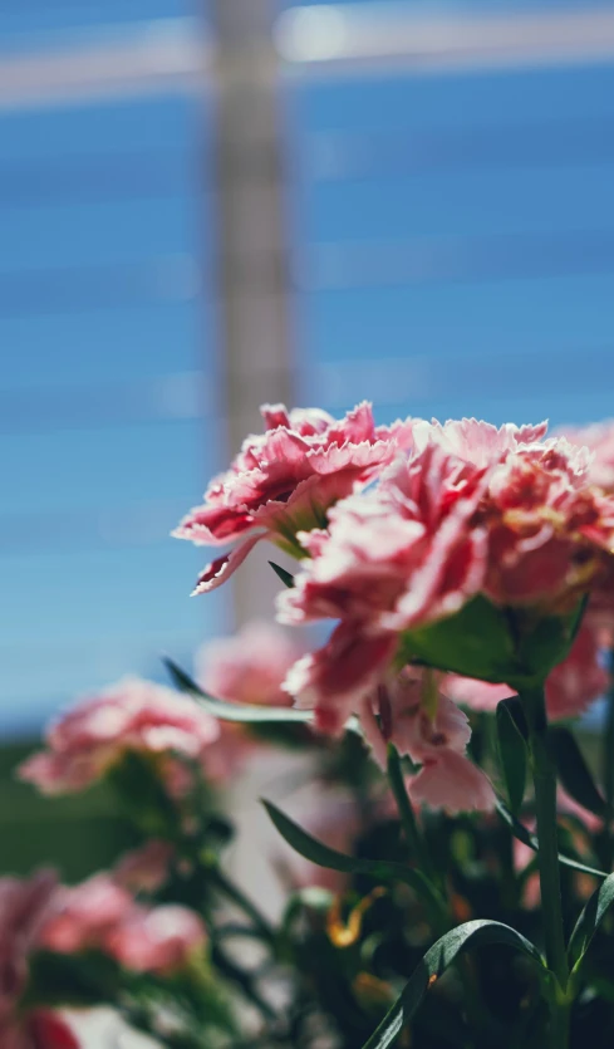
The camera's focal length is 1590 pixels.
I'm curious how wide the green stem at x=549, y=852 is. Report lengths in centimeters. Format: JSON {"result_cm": 0.3}
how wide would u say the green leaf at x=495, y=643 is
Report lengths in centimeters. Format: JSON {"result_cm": 1.2}
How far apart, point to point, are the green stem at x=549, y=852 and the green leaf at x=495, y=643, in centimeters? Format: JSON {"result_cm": 4.2}
